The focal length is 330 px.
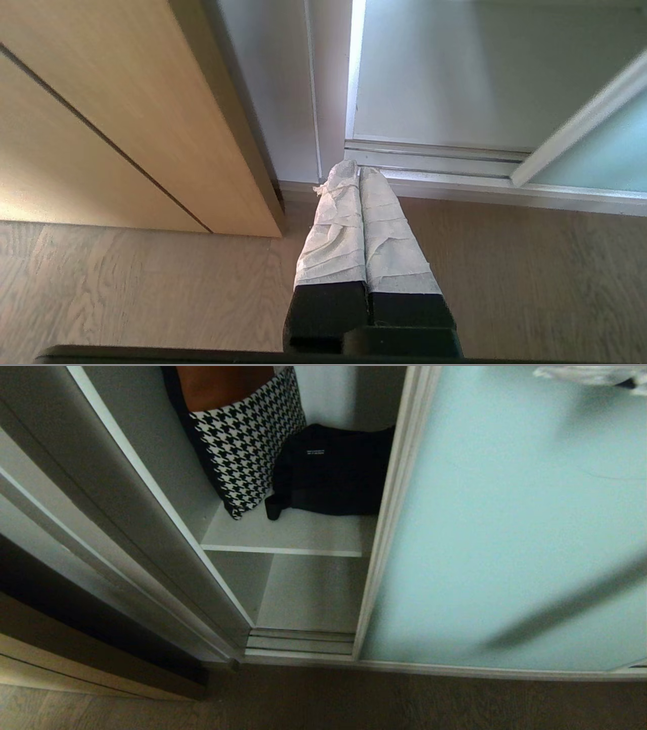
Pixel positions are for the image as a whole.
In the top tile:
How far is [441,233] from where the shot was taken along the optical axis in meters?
0.76

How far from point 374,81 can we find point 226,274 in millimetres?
586

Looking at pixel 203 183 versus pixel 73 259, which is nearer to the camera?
pixel 203 183

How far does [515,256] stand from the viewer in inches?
29.16

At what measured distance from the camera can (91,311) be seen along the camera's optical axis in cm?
67.9

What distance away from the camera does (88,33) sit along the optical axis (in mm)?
253

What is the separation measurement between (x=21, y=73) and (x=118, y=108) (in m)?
0.08

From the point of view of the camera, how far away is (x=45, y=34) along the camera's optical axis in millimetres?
258

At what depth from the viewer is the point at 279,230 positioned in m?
0.69

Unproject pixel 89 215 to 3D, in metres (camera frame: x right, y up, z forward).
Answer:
(-0.478, -0.062, 0.670)

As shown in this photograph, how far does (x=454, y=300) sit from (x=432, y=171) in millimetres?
280

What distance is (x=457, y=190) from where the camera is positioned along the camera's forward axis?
761 mm

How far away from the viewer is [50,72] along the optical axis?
0.30 metres

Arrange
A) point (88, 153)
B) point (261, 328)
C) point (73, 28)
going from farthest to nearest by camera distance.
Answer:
point (261, 328)
point (88, 153)
point (73, 28)

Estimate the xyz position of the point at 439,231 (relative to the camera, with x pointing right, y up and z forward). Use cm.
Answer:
(26.2, -10.4, 76.5)

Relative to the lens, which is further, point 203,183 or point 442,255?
point 442,255

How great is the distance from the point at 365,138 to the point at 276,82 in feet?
1.22

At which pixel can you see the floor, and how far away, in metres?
[126,283], 0.701 metres
